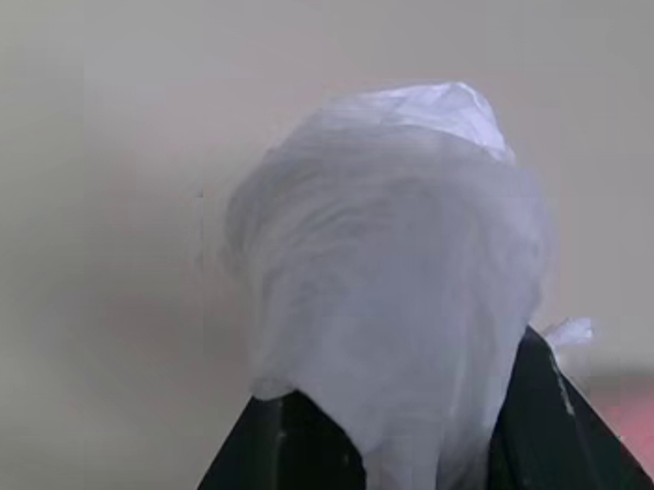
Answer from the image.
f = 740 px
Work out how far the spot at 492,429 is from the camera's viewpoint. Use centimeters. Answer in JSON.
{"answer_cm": 6.2}

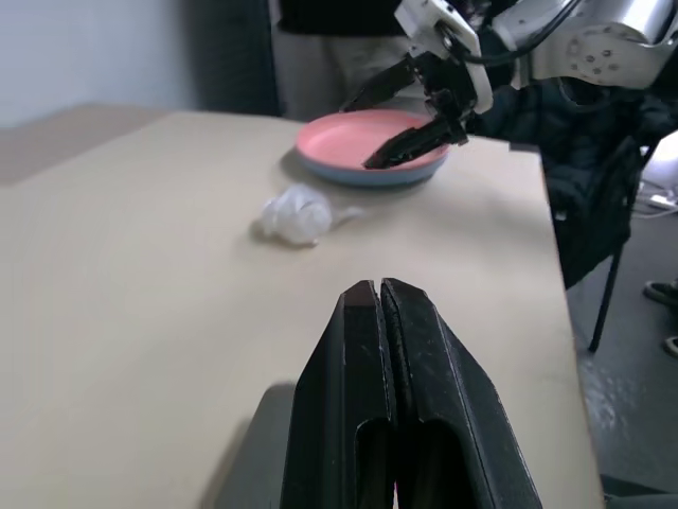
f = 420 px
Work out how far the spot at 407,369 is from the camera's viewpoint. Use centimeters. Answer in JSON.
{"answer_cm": 6.4}

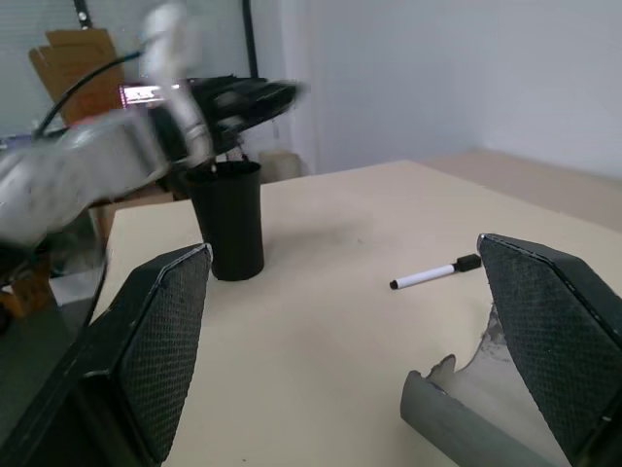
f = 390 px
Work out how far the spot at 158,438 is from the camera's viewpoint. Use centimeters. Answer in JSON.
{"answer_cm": 6.6}

